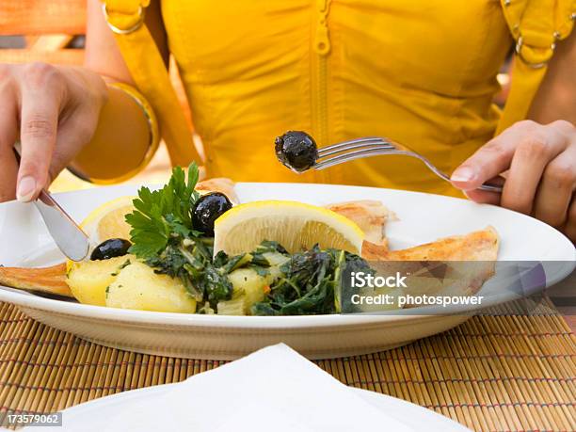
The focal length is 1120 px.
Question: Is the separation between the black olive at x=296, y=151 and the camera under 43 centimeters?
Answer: no

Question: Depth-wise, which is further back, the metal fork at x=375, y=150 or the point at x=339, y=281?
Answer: The farther one is the metal fork at x=375, y=150.

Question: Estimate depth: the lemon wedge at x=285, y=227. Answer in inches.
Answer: About 22.4 inches from the camera.

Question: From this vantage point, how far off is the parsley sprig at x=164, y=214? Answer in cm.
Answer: Looks like 56.7 centimeters.

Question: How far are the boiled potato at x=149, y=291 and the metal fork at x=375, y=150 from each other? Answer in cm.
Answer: My estimate is 19.8 centimeters.

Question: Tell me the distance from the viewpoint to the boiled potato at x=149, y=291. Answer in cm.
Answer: About 51.7 centimeters.

